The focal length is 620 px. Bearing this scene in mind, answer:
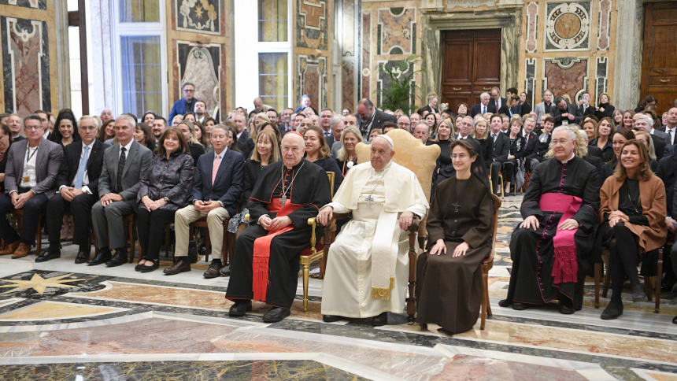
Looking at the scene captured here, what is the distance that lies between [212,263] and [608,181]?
10.9 feet

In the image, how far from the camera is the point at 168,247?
19.6ft

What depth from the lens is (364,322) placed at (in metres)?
4.16

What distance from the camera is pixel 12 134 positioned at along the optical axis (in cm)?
679

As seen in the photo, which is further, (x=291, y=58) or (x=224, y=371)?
(x=291, y=58)

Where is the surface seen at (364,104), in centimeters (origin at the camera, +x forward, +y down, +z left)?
(796, -111, -34)

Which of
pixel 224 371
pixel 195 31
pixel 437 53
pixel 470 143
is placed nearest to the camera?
pixel 224 371

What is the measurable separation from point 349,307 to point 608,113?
9.40 m

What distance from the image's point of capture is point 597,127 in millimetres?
6836

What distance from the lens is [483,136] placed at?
29.1 feet

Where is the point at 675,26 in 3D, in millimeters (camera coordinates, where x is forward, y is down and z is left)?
(12562, -3340, -6863)

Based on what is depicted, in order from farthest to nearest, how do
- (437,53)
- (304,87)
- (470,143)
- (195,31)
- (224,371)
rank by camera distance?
(437,53), (304,87), (195,31), (470,143), (224,371)

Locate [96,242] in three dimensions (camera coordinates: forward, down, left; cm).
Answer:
(590, 49, 231)

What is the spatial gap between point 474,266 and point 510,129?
7007 millimetres

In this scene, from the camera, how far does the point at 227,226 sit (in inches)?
216

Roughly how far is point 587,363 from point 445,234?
1277mm

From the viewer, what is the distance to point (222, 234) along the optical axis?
5500 millimetres

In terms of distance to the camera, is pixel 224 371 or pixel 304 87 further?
pixel 304 87

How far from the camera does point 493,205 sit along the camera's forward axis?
4141 millimetres

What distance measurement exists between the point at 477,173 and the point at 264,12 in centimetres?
859

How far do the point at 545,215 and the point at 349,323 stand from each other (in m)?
1.71

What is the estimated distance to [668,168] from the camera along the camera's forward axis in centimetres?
491

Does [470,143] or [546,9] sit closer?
[470,143]
